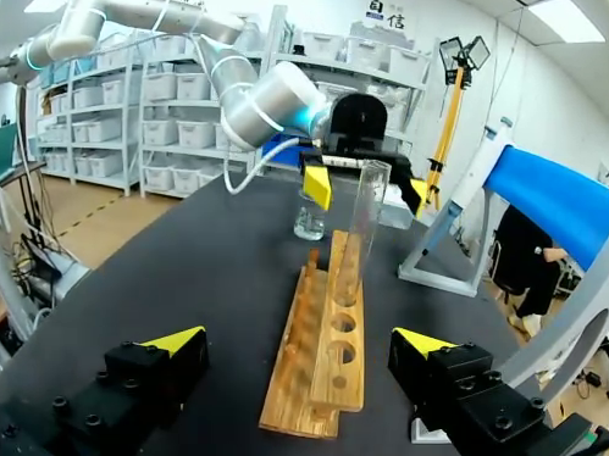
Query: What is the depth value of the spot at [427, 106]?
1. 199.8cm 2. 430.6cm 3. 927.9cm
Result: 1.
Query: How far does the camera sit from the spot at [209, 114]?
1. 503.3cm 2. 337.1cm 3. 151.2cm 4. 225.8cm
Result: 4.
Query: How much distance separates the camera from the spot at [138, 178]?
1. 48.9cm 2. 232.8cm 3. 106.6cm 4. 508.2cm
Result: 2.
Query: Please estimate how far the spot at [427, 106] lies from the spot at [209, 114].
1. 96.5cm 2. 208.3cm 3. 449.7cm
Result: 2.
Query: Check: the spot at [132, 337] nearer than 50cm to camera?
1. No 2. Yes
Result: 2.
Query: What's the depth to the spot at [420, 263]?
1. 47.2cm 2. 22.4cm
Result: 1.
